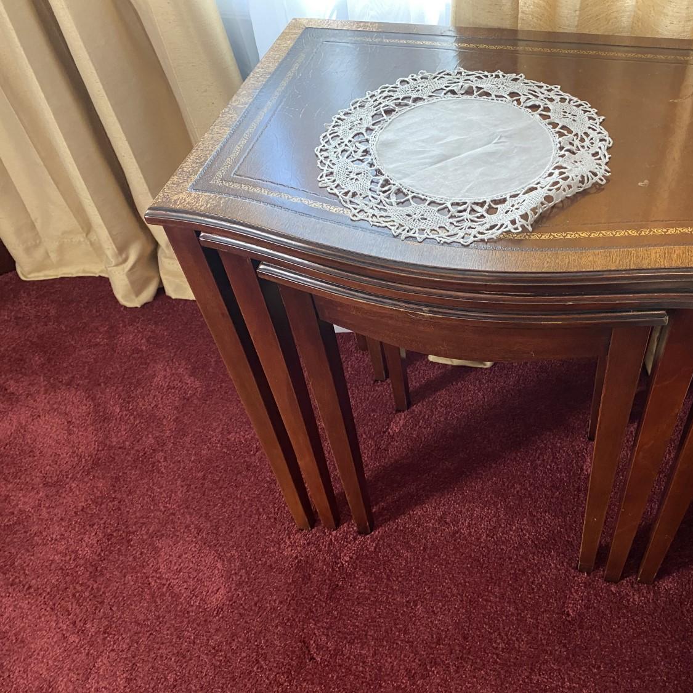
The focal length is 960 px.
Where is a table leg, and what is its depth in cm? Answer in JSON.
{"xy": [242, 365], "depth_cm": 94.4}
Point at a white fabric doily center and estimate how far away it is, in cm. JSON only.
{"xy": [465, 148], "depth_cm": 86.0}
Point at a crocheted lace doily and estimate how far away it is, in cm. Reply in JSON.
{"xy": [462, 155], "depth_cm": 85.0}
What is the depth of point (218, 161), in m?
0.847
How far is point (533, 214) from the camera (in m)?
0.785
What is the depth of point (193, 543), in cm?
118.5
